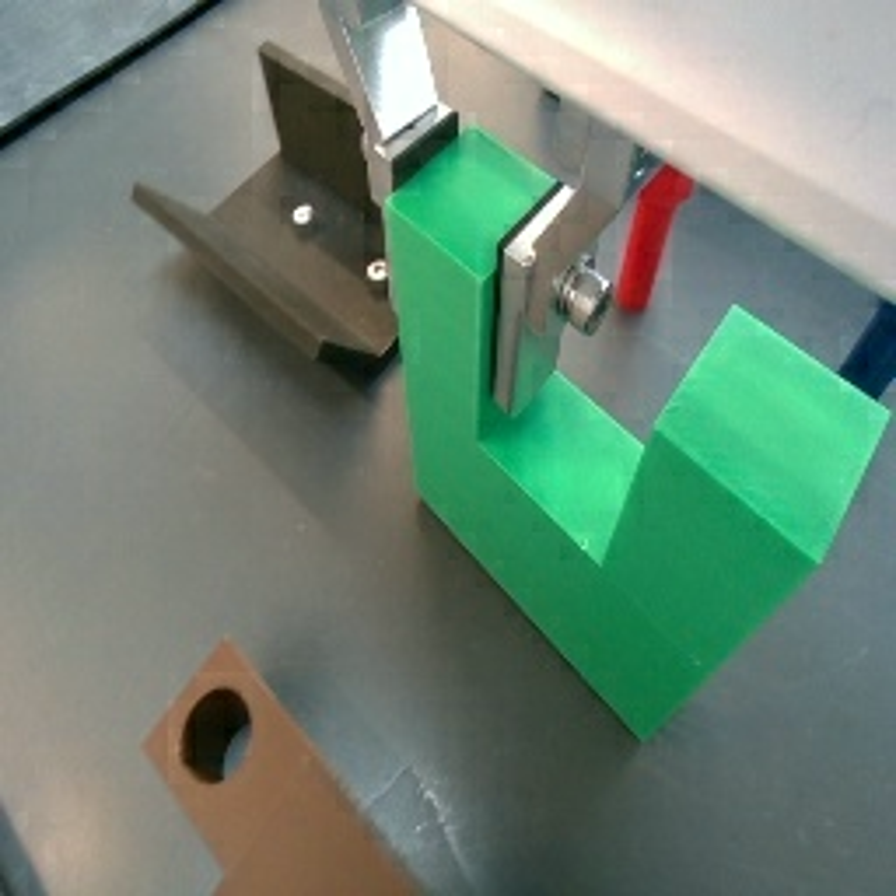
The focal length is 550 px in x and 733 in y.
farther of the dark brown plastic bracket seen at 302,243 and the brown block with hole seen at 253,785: The dark brown plastic bracket
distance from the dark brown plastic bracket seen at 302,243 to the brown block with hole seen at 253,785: 18.8 centimetres
